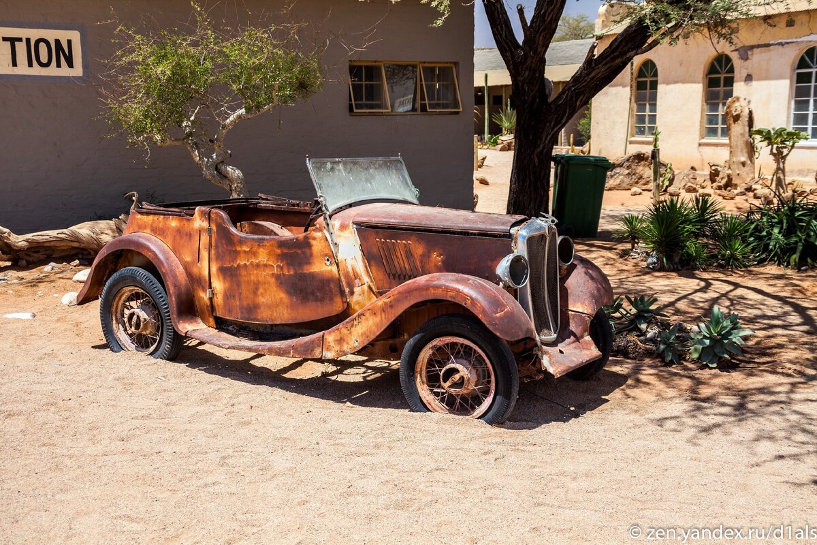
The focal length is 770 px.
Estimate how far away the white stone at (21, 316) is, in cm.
699.2
